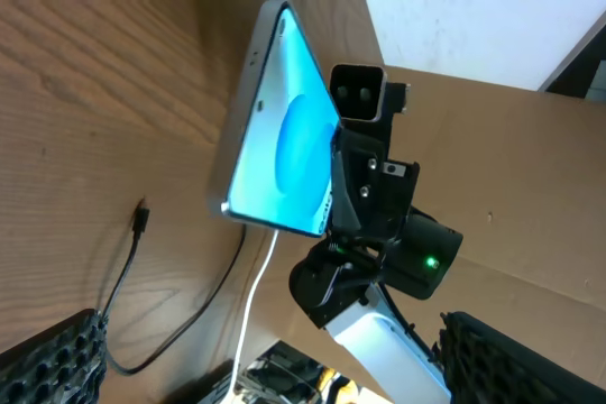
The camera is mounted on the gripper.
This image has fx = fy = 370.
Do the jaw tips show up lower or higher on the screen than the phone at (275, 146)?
In the photo, the jaw tips appear lower than the phone at (275, 146).
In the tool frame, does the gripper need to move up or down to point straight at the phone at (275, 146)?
Go up.
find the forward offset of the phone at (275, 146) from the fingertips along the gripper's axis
0.054 meters in the pointing direction.
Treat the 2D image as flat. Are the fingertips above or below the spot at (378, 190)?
In the 2D image, the fingertips are below the spot at (378, 190).
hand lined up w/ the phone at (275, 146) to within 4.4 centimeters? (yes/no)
yes
